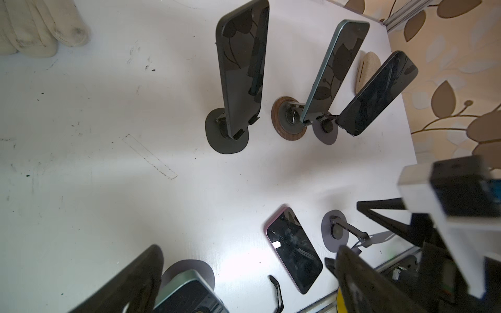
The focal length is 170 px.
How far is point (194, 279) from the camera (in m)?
0.12
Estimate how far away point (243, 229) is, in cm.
30.1
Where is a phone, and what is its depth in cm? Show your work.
Position in the image: (286, 234)
Endpoints: (275, 215), (313, 282)
Apparent span = sqrt((313 - 275)^2 + (282 - 215)^2) = 77 px
Real span: about 14.5 cm
Depth = focal length * real span / apparent span = 170 * 14.5 / 77 = 32.0 cm
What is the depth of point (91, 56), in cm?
25.2
